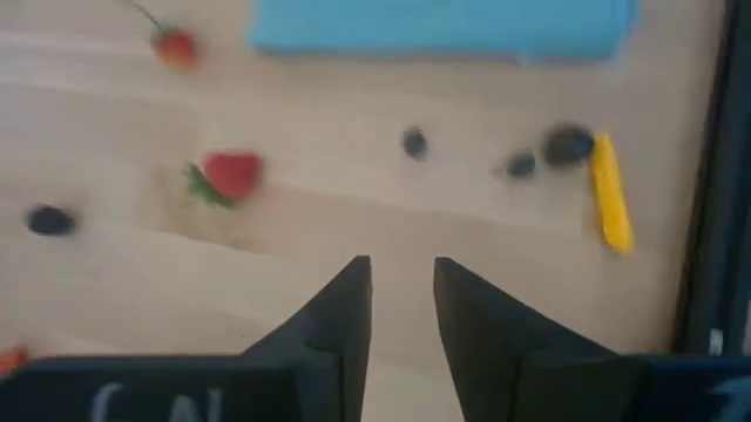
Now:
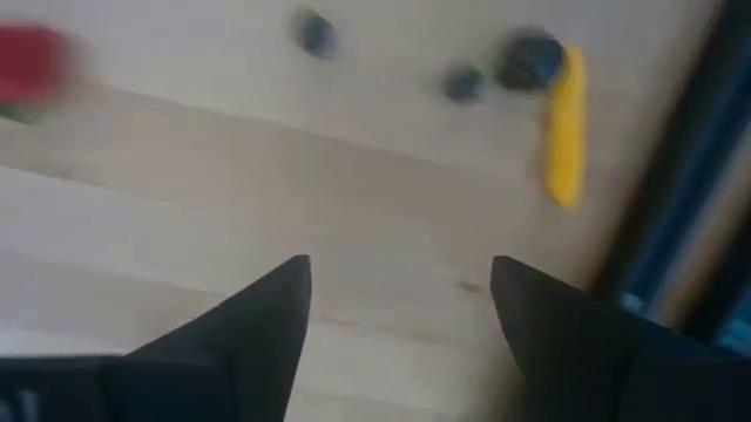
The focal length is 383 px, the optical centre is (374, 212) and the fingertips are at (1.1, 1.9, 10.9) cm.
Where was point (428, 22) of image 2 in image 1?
[492, 127]
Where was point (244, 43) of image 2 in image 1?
[370, 153]
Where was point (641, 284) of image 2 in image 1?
[719, 319]
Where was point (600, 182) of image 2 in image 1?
[651, 234]
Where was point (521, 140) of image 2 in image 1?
[574, 204]
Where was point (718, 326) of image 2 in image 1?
out of view
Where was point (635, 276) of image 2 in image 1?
[710, 313]
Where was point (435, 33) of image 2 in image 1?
[498, 133]
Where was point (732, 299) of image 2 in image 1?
out of view
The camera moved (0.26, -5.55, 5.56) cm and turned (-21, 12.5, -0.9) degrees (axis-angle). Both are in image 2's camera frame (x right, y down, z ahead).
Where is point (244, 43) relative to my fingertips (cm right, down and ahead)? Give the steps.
Match in image 1: (370, 153)
Lens distortion: small
With the camera's turn undone = (370, 153) rotated by (21, -12.5, 0.9) degrees = (280, -13)
Parallax in y = -13 - 43 = -56 px
Pixels from centre = -13 - 212 = -225 px
Depth = (focal length × move down - pixels from centre × move ahead) / parallax = (383 × (-5.55) - (-225) × 5.56) / (-56) = (-2125.65 - (-1251)) / (-56) = -874.65 / (-56) = 15.6 cm
Right of the camera = (x - centre x) × depth / focal length = (244 - 374) × 15.6 / 383 = -5.3 cm
Down from the camera = (y - centre y) × depth / focal length = (43 - 212) × 15.6 / 383 = -6.9 cm
From the fingertips = (right, down, depth) - fingertips = (-5.3, -6.9, 15.6) - (1.1, 1.9, 10.9) = (-6.4, -8.8, 4.7) cm
Is that point where the fingertips would close? no
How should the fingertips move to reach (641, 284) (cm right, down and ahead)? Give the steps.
Match in image 1: (719, 319)
Lens distortion: small
With the camera's turn undone = (719, 319) rotated by (21, -12.5, 0.9) degrees = (583, 174)
Parallax in y = 174 - 284 = -110 px
Pixels from centre = 174 - 212 = -38 px
Depth = (focal length × move down - pixels from centre × move ahead) / parallax = (383 × (-5.55) - (-38) × 5.56) / (-110) = (-2125.65 - (-211.28)) / (-110) = -1914.37 / (-110) = 17.4 cm
Right of the camera = (x - centre x) × depth / focal length = (641 - 374) × 17.4 / 383 = 12.1 cm
Down from the camera = (y - centre y) × depth / focal length = (284 - 212) × 17.4 / 383 = 3.3 cm
From the fingertips = (right, down, depth) - fingertips = (12.1, 3.3, 17.4) - (1.1, 1.9, 10.9) = (11.0, 1.4, 6.5) cm
Is that point where the fingertips would close? no
